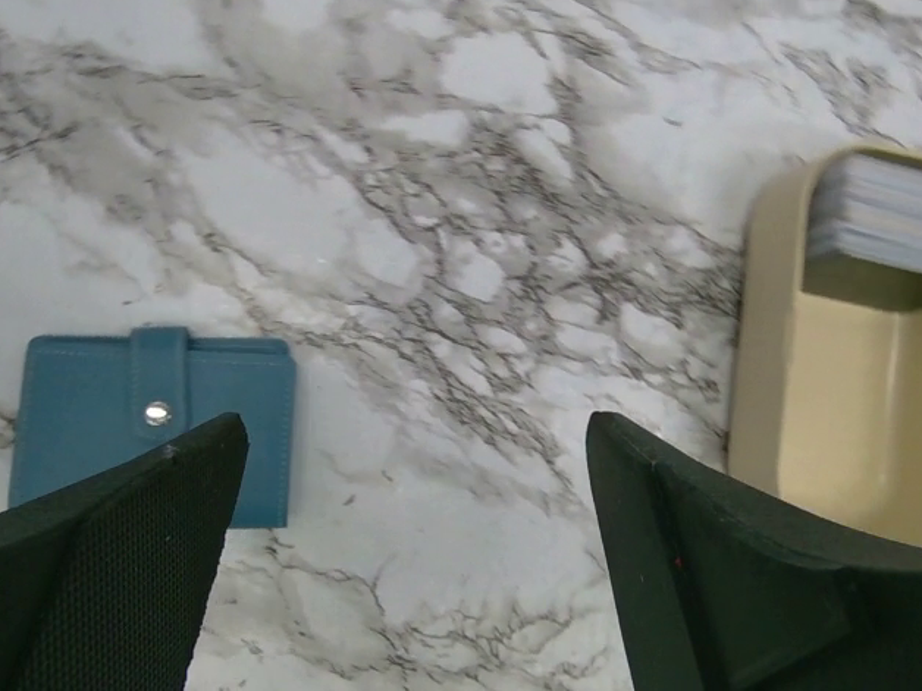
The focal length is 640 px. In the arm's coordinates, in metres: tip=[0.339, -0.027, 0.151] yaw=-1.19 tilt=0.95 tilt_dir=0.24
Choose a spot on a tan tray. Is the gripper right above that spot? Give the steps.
Tan tray: at (846, 412)
Going straight down, the gripper lands at: (364, 405)
Error right in the image ~ 0.247 m
Error up in the image ~ -0.006 m
Image right, in the arm's axes = (cos(yaw), sin(yaw)) = (cos(-1.19), sin(-1.19)) = (0.372, -0.928)
Image up, in the arm's axes = (-sin(yaw), cos(yaw)) = (0.928, 0.372)
Move = error right * image right + error up * image up = 0.247 * (0.372, -0.928) + (-0.006) * (0.928, 0.372) = (0.086, -0.231) m
New position = tip + move = (0.339, -0.027) + (0.086, -0.231) = (0.425, -0.258) m
Distance to move = sqrt(0.086**2 + (-0.231)**2) = 0.246 m
Lined up (within 0.02 m)? 0.246 >= 0.02, so no
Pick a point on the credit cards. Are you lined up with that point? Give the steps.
Credit cards: at (906, 223)
Going straight down, the gripper lands at: (364, 405)
Error right in the image ~ 0.226 m
Error up in the image ~ 0.078 m
Image right, in the arm's axes = (cos(yaw), sin(yaw)) = (cos(-1.19), sin(-1.19)) = (0.372, -0.928)
Image up, in the arm's axes = (-sin(yaw), cos(yaw)) = (0.928, 0.372)
Move = error right * image right + error up * image up = 0.226 * (0.372, -0.928) + 0.078 * (0.928, 0.372) = (0.156, -0.181) m
New position = tip + move = (0.339, -0.027) + (0.156, -0.181) = (0.495, -0.208) m
Distance to move = sqrt(0.156**2 + (-0.181)**2) = 0.239 m
Lined up (within 0.02 m)? 0.239 >= 0.02, so no
